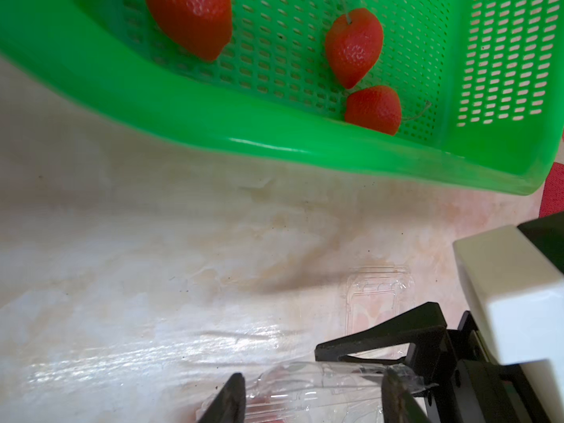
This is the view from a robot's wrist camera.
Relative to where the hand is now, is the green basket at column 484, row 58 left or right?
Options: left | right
right
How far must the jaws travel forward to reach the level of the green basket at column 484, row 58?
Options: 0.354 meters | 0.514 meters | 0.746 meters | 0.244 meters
0.244 meters
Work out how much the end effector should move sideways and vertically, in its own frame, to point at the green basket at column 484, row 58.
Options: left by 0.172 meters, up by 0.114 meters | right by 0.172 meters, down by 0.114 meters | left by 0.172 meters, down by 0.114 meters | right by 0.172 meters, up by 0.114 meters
right by 0.172 meters, up by 0.114 meters
